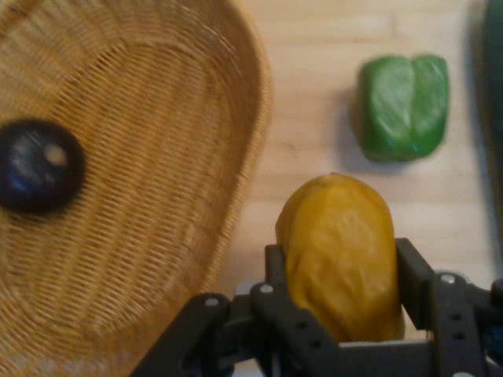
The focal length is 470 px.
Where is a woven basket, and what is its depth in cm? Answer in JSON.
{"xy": [158, 82], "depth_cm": 43.1}
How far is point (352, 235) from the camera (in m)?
0.16
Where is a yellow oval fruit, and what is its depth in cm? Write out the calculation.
Location: (334, 225)
Opposite edges: (286, 265), (395, 253)
Size in the image = √((395 - 286)² + (265 - 253)²) = 110 px
True size ≈ 3.9 cm
Depth = focal length × true size / size in the image = 470 × 3.9 / 110 = 16.7 cm
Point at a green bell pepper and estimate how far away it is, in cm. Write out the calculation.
Location: (404, 92)
Opposite edges: (403, 57), (403, 160)
Size in the image = 160 - 57 = 103 px
True size ≈ 7.4 cm
Depth = focal length × true size / size in the image = 470 × 7.4 / 103 = 33.8 cm
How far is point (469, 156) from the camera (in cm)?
38.3
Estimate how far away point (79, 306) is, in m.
0.40
